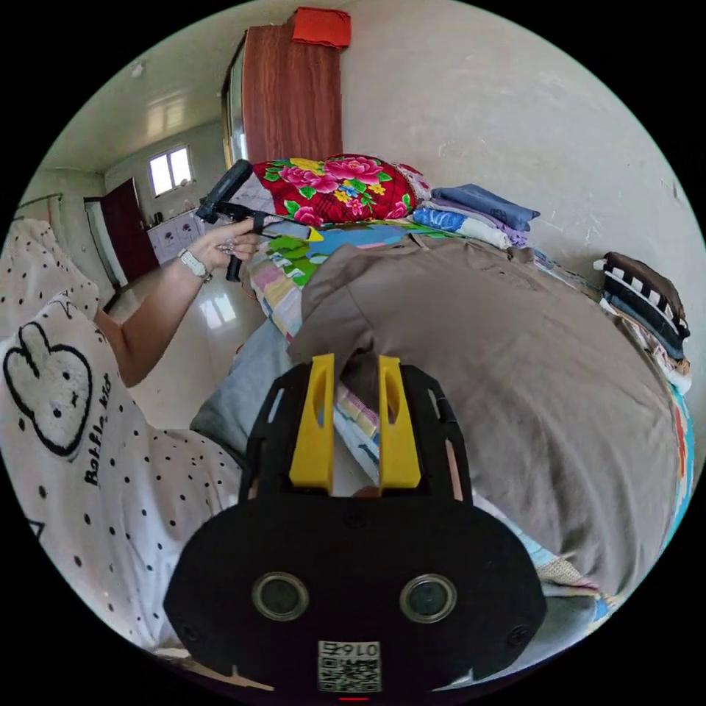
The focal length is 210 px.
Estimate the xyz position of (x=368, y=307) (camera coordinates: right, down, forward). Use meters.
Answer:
(0.015, -0.063, 0.255)

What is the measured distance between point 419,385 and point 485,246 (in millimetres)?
618

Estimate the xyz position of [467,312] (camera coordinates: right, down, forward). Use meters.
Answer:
(0.144, -0.060, 0.244)

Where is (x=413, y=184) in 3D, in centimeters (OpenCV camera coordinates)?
(25.7, -78.0, 71.8)

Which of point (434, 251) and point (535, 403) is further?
point (434, 251)

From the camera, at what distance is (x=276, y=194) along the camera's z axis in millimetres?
499

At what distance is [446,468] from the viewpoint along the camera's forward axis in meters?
0.061

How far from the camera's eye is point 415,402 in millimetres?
85

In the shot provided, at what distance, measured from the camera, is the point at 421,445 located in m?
0.069

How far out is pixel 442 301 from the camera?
0.260m

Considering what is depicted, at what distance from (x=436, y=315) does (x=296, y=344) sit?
0.182m

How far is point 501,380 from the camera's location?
16.5 cm

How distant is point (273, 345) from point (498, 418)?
37.0 centimetres

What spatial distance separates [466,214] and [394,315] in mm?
617

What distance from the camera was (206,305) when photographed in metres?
1.701

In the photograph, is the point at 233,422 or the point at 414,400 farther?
the point at 233,422

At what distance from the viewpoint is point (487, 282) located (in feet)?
1.042

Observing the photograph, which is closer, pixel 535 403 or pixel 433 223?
pixel 535 403

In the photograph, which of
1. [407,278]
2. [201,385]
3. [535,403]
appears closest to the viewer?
[535,403]

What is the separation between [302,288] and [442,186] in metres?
0.973

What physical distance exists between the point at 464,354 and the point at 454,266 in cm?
25.4

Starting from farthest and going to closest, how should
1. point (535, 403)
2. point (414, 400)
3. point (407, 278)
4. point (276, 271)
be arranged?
point (276, 271) → point (407, 278) → point (535, 403) → point (414, 400)

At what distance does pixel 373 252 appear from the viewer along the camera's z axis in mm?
379
